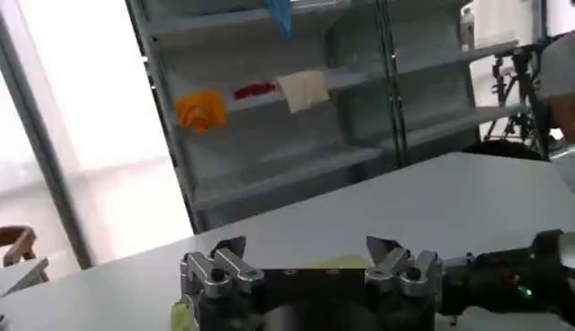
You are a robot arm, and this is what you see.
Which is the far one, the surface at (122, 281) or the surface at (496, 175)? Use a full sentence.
For the surface at (122, 281) versus the surface at (496, 175), the deeper object is the surface at (496, 175).
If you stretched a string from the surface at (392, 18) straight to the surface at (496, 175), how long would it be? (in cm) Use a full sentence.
distance from the surface at (392, 18) to the surface at (496, 175) is roughly 139.8 cm
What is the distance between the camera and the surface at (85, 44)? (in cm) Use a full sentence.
In camera coordinates, the surface at (85, 44) has a depth of 151.1 cm.
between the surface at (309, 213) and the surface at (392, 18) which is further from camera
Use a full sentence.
Depth comparison of the surface at (309, 213) and the surface at (392, 18): the farther is the surface at (392, 18).
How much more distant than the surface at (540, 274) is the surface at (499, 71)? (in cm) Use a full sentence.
From the viewpoint, the surface at (499, 71) is farther than the surface at (540, 274) by approximately 183.1 cm.
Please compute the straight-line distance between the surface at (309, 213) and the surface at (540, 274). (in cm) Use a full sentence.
The 3D distance between the surface at (309, 213) and the surface at (540, 274) comes to 47.6 cm.
